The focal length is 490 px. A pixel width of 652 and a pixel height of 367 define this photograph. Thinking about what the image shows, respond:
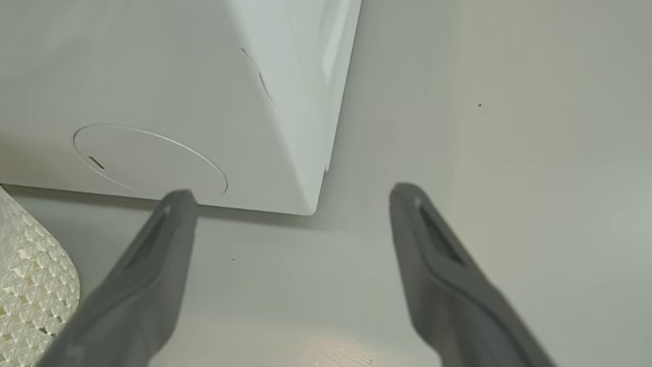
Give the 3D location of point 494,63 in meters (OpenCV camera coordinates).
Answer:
(0.137, -0.098, 0.398)

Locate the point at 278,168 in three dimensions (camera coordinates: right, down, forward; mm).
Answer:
(-27, -8, 267)

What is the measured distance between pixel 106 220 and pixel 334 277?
187 millimetres

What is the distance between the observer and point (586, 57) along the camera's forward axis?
38.8 cm

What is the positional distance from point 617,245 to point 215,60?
0.895 ft

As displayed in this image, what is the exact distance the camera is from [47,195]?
15.33 inches

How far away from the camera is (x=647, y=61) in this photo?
1.243 ft

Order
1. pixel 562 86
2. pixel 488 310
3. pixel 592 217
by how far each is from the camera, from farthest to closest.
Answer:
pixel 562 86, pixel 592 217, pixel 488 310

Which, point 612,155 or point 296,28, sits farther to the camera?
point 612,155

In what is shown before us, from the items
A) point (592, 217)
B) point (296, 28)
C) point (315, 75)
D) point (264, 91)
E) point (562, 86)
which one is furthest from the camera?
point (562, 86)

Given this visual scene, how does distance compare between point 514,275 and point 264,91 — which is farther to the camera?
point 514,275

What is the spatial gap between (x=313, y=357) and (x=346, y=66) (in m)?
0.209

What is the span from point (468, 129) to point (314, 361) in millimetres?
199

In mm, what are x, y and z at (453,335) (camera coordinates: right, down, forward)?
(20, 24, 79)

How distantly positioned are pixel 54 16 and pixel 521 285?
0.293m

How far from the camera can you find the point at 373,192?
35.5 cm

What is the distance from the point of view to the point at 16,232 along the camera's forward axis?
0.275 meters

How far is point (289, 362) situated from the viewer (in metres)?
0.306

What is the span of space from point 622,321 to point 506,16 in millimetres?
258

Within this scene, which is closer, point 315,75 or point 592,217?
point 315,75

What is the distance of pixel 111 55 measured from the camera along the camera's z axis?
204mm

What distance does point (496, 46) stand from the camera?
40.6cm

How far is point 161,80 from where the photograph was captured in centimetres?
21.5
